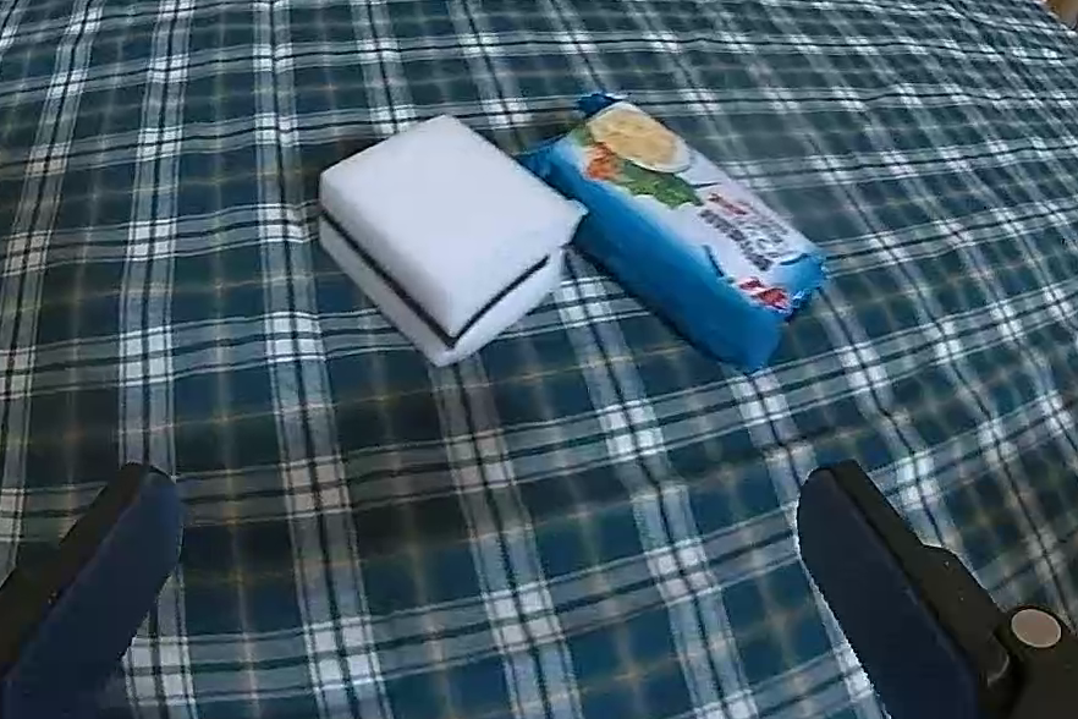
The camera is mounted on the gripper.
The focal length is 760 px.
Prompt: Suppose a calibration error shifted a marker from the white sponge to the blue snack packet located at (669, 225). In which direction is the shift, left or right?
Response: Right.

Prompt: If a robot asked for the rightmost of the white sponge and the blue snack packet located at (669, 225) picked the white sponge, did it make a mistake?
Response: Yes.

